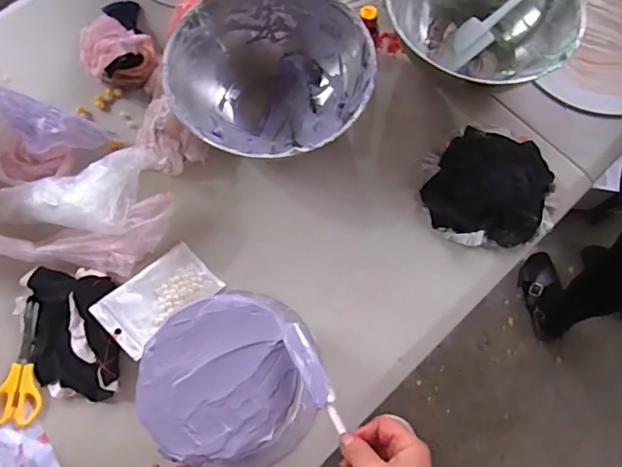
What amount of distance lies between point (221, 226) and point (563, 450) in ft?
3.71

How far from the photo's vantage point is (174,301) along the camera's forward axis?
58.5 centimetres

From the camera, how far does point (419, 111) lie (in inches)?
26.43

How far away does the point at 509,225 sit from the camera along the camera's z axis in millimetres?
592

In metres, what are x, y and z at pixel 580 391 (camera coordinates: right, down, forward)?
(0.733, 0.428, 1.273)

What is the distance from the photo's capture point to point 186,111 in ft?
1.98

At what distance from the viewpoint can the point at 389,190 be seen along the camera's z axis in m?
0.64

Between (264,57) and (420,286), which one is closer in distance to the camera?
(420,286)

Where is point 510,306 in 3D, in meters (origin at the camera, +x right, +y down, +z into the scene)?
(0.565, 0.207, 1.344)

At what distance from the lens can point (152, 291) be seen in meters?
0.59

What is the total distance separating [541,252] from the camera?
1.41 m

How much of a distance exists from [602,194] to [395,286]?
111.0cm

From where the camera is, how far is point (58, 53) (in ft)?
2.51

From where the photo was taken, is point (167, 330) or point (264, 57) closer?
point (167, 330)

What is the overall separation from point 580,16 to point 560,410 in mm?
1045

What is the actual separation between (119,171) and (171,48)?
0.554 ft

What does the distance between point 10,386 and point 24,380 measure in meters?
0.02

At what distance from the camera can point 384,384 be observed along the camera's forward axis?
0.55m

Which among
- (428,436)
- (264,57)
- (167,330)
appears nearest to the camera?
(167,330)

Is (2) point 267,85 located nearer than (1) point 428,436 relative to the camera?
Yes

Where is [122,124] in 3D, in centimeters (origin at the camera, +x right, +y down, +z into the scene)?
(-25.0, -14.5, 67.3)

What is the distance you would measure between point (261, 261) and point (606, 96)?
52.9 cm

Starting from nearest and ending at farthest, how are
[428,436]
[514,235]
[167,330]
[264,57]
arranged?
[167,330]
[514,235]
[264,57]
[428,436]
